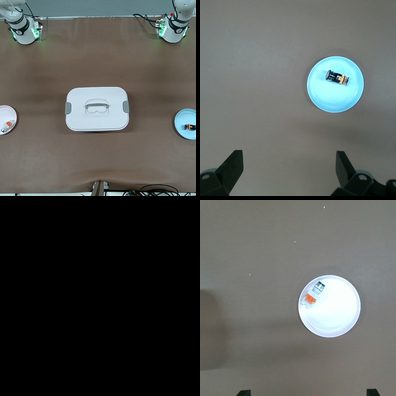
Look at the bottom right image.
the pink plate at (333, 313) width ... 7.3 in
